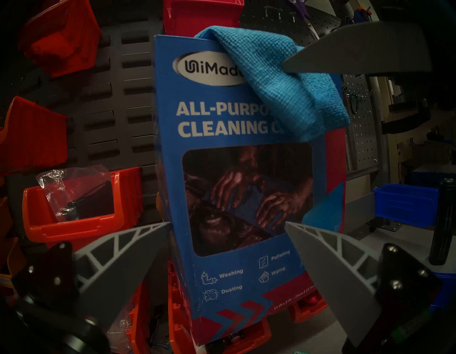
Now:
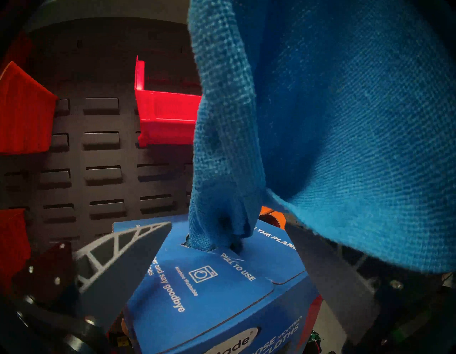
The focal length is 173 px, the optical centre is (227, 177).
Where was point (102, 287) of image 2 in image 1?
on the gripper
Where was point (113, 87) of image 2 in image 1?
[143, 24]
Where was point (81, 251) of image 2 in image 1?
on the gripper
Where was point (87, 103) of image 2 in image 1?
[124, 36]
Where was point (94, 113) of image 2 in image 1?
[130, 41]
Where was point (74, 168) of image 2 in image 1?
[114, 81]
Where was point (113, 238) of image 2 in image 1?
on the gripper
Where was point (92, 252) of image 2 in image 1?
on the gripper
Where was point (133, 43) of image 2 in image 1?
out of view
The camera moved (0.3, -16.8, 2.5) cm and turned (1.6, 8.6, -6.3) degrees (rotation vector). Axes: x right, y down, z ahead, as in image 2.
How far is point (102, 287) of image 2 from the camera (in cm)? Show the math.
Same point in image 1: it moves with the camera, so can't triangulate
Estimated depth: about 5.6 cm
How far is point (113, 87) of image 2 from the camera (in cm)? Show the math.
Same point in image 1: (143, 24)
Lens distortion: too large to triangulate
Estimated depth: about 22.8 cm
